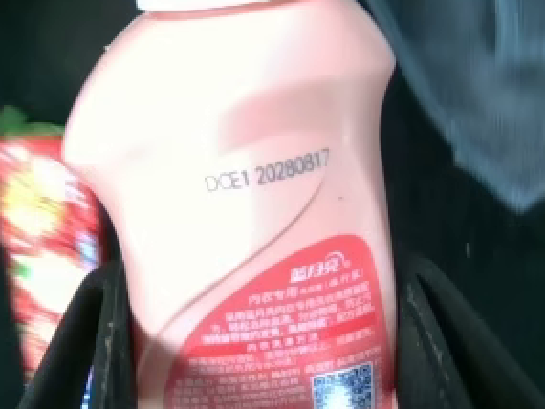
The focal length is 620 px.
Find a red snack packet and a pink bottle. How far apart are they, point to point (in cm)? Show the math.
Red snack packet: pixel (31, 239), depth ≈ 18.7 cm
Pink bottle: pixel (247, 239), depth ≈ 9.1 cm
Gap in the image plane ≈ 6.0 cm
Depth gap = 18.7 − 9.1 = 9.6 cm
Straight-line distance = √(gap in the image plane² + depth gap²) = √(6.0² + 9.6²) = 11.3 cm
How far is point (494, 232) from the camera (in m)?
0.205
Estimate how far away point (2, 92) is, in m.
0.189
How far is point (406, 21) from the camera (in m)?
0.170
